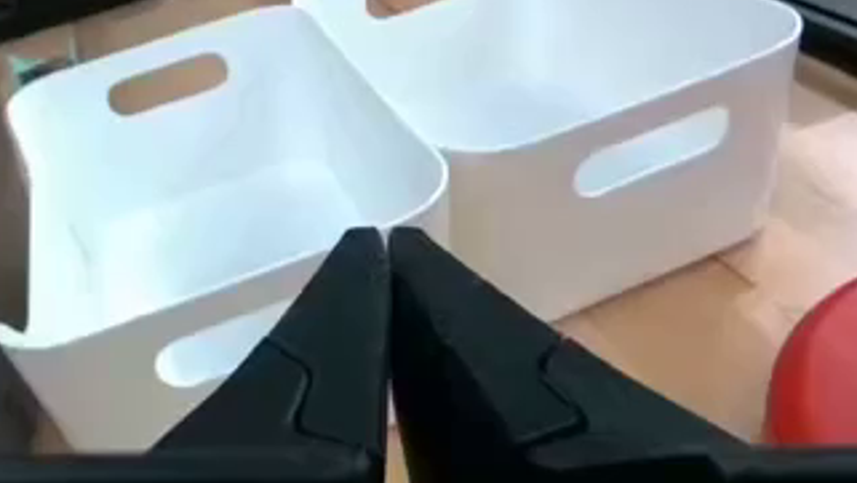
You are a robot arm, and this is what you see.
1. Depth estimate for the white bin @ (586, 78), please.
431 mm.
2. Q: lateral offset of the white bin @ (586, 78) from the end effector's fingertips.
Right 121 mm.
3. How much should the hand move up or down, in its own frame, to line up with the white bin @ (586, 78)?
Down 69 mm.
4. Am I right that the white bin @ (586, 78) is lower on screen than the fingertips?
No.
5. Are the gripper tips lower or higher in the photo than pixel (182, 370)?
Higher.
